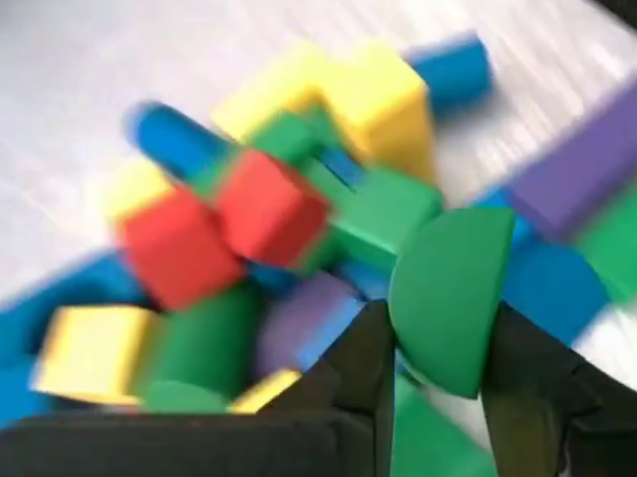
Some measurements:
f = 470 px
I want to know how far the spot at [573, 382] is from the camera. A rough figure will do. Approximately 6 centimeters
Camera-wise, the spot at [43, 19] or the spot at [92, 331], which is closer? The spot at [92, 331]
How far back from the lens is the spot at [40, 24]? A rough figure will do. Approximately 39 centimeters
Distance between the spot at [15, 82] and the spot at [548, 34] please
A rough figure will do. Approximately 35 centimeters
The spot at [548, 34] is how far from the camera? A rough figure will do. Approximately 23 centimeters
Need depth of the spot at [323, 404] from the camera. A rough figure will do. Approximately 6 centimeters
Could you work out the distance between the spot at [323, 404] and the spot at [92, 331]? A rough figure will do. Approximately 14 centimeters
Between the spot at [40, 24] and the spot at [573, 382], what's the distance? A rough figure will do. Approximately 44 centimeters
